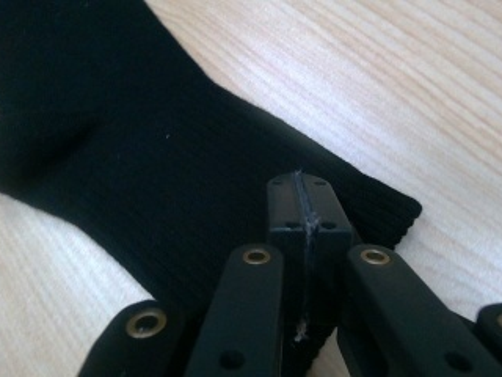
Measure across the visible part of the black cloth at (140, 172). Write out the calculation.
Real span ≈ 7.2 cm
Endpoints: (93, 237), (207, 80)
Span in the image = √((207 − 93)² + (237 − 80)²) = 194 px
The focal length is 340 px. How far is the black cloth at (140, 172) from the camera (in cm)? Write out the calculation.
Depth = focal length × real span / span in the image = 340 × 7.2 / 194 = 12.6 cm
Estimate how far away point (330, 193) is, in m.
0.09
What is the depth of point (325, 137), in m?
0.13
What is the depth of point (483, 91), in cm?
12.6
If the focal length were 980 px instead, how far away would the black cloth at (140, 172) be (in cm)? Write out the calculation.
Depth = focal length × real span / span in the image = 980 × 7.2 / 194 = 36.4 cm
